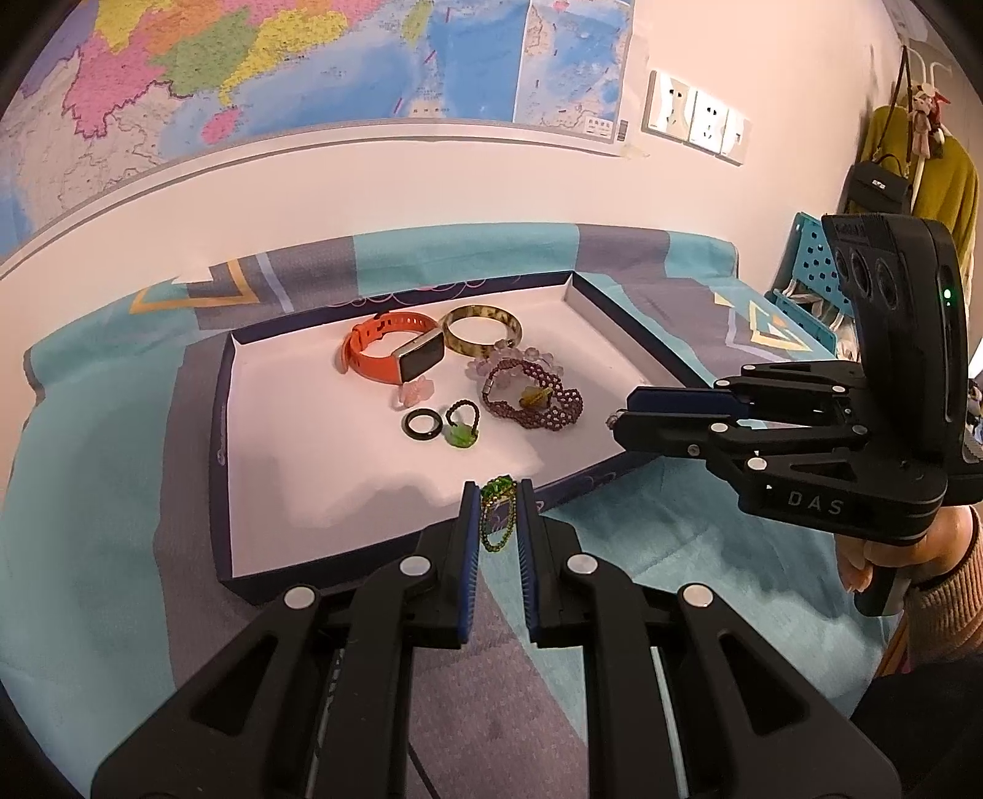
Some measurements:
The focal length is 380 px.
Prompt: How wide should I open the fingers to get around the orange watch (m)? Just the number.
Response: 0.069

